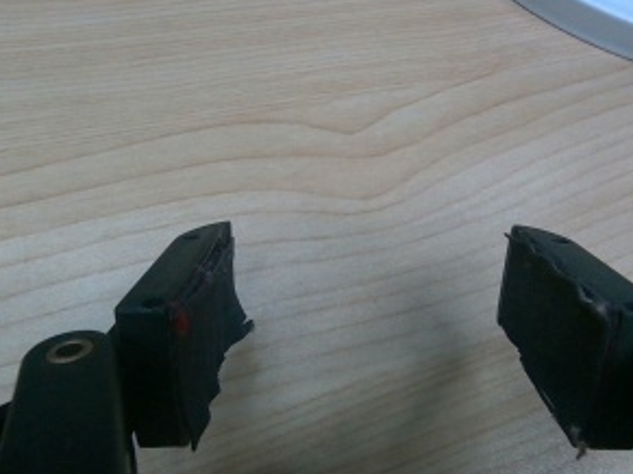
Report the depth value at the surface at (96, 372).
A: 100 millimetres
B: 60 millimetres
Answer: B
Which sits in front relative to the camera, the surface at (618, 379) or the surface at (329, 18)?
A: the surface at (618, 379)
B: the surface at (329, 18)
Answer: A
what is distance of the surface at (494, 303) to the camera
A: 12 millimetres
B: 55 millimetres
C: 118 millimetres
D: 25 millimetres
Answer: C
distance camera the surface at (153, 42)
A: 162 millimetres
B: 115 millimetres
Answer: A
For this image, determine the depth of the surface at (229, 298).
A: 24 millimetres
B: 91 millimetres
C: 12 millimetres
D: 47 millimetres
Answer: B
What is the distance between the camera and the surface at (525, 470)?
A: 148 millimetres
B: 98 millimetres
Answer: B
How far do you reckon the surface at (229, 298) is from the surface at (153, 42)?
A: 64 millimetres
B: 199 millimetres
C: 113 millimetres
Answer: C
